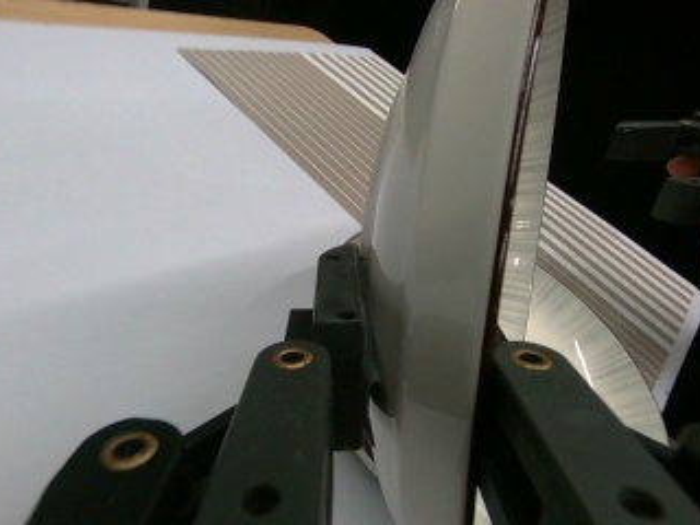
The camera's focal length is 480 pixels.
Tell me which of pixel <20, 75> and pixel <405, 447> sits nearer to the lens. Pixel <405, 447>
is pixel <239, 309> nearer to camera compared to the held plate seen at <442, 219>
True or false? False
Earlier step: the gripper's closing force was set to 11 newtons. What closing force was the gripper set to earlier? The gripper's closing force was set to 11 newtons.
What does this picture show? A dark gripper holds a pale plate or shallow dish on its edge above a white surface with a striped mat and another round dish on it.
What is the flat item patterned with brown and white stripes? A striped mat
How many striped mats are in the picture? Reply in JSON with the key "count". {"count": 1}
